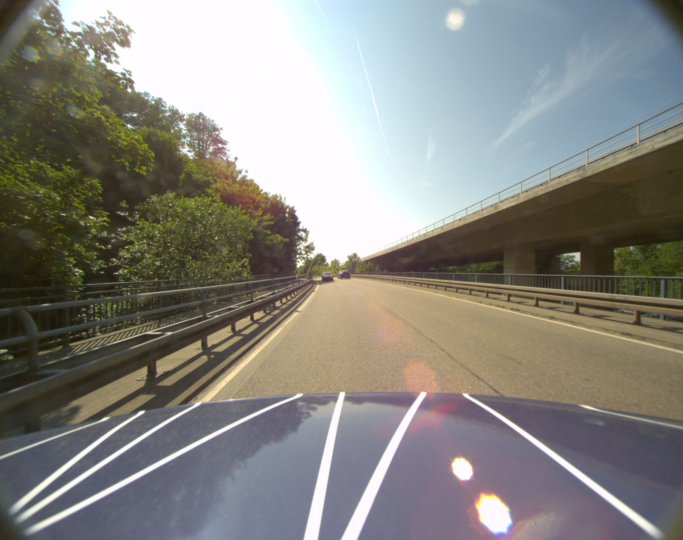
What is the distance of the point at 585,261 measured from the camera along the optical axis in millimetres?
28226

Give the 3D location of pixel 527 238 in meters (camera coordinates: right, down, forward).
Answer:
(18.71, -3.48, 24.29)

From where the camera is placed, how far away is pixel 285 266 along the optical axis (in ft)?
141

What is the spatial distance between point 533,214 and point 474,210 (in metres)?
5.07

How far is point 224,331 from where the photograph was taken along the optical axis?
4949mm

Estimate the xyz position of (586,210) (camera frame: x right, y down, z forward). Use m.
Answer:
(18.82, -4.77, 18.49)

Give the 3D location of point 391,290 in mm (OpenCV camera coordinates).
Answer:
(3683, 1386, 18203)

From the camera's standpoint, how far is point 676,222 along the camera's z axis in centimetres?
1768

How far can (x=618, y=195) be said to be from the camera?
1635 cm

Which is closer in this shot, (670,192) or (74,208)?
(74,208)

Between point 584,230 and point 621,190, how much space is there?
13.2ft

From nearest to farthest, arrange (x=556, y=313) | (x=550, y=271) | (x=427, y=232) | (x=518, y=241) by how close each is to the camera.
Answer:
1. (x=556, y=313)
2. (x=518, y=241)
3. (x=427, y=232)
4. (x=550, y=271)

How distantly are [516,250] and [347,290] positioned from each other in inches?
775

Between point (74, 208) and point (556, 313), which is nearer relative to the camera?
point (74, 208)

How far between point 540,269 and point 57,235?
8044 cm

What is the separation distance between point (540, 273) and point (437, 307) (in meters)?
71.3

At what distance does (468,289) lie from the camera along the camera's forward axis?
11.4m

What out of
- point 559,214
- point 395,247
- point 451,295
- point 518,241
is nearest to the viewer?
point 451,295

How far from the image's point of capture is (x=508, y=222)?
25.3 metres

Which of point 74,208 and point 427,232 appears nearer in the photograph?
point 74,208

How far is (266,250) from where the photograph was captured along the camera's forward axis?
26.4 meters

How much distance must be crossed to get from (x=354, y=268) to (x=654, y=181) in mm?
45537

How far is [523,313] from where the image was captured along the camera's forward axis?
25.5 ft
